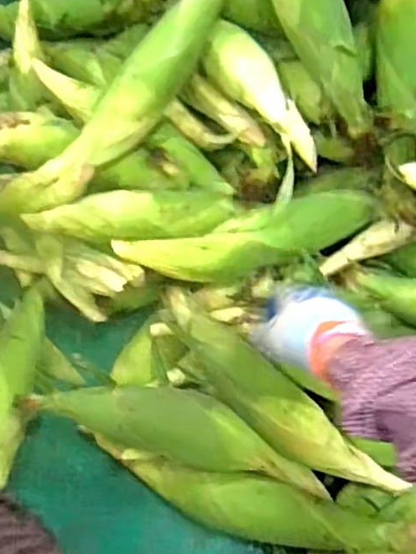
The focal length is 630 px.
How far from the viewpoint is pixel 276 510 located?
71.1 centimetres

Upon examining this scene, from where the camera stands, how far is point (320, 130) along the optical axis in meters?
0.766

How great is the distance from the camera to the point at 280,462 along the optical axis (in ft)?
2.428

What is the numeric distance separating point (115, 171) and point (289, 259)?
243 mm

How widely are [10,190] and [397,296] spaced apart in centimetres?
47.2

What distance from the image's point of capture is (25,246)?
887mm

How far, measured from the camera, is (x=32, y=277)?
0.897 m

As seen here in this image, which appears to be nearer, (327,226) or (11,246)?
(327,226)

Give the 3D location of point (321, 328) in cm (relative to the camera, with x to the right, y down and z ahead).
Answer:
(9.6, 4.2, 53.8)

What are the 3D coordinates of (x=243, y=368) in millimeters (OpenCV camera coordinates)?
(41, 105, 736)

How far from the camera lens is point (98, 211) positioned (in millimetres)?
751

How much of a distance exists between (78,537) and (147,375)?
209 mm

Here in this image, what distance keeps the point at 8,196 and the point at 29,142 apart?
74 millimetres

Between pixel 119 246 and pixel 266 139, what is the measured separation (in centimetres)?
23.2

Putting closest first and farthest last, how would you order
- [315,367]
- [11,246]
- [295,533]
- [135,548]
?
[315,367] < [295,533] < [135,548] < [11,246]

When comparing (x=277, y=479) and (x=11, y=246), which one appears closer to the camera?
(x=277, y=479)

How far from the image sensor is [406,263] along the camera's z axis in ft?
2.657

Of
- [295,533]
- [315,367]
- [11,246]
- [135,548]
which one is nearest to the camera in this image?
[315,367]

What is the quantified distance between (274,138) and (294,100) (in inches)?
2.09

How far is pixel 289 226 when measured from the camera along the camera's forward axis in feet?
2.597

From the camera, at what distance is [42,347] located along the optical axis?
33.97 inches

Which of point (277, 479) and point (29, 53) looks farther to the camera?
point (29, 53)

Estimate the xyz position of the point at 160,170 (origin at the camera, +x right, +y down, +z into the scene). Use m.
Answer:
(-0.061, -0.137, 0.789)
